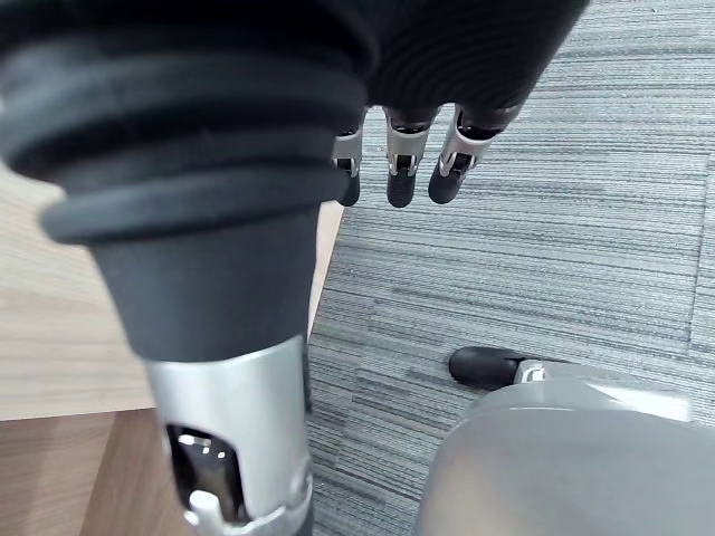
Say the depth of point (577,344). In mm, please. 512 millimetres from the camera.
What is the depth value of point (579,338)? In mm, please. About 512 millimetres.
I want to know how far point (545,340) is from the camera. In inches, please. 20.8 inches, roughly.
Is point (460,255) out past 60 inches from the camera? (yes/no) no
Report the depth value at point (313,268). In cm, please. 6.5 centimetres, roughly.
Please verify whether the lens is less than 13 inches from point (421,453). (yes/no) no
